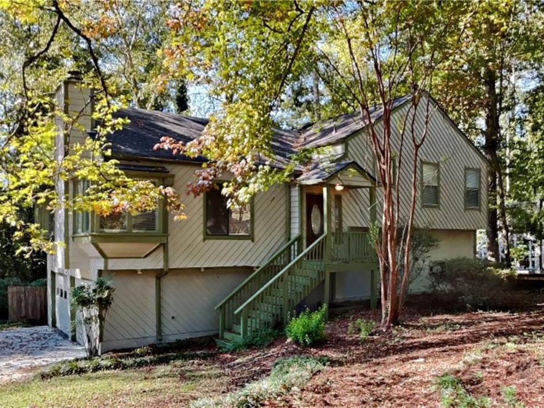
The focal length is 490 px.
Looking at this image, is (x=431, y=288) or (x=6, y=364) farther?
(x=431, y=288)

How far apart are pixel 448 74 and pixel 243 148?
776 centimetres

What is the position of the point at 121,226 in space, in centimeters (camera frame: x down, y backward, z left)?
(50, -1092, 336)

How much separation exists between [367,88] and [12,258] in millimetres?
15440

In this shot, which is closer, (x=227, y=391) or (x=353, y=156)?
(x=227, y=391)

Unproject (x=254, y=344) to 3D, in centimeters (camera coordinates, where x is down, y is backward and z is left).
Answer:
(304, -1060, 39)

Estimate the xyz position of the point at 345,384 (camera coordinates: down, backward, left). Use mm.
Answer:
(2100, -5672, -854)

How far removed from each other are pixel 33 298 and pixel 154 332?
6.56m

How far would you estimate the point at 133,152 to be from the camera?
11201 mm

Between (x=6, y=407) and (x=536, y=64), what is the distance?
68.5 feet

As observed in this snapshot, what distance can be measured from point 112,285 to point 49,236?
12.5 feet

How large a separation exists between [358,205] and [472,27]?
5985 millimetres

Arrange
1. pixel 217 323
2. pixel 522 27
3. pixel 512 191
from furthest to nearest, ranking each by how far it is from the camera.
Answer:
pixel 512 191, pixel 522 27, pixel 217 323

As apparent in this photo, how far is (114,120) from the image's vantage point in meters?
9.22

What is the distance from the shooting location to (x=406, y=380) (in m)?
5.55

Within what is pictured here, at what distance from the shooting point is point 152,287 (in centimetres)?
1205

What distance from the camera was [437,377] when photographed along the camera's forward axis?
5.37 meters

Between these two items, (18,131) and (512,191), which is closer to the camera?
(18,131)

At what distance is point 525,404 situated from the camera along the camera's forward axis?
4.35 meters

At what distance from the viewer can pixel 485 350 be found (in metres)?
6.40

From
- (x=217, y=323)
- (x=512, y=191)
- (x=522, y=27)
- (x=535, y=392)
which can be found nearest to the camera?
(x=535, y=392)

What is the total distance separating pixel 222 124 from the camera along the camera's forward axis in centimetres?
837

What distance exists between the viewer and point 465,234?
17314mm
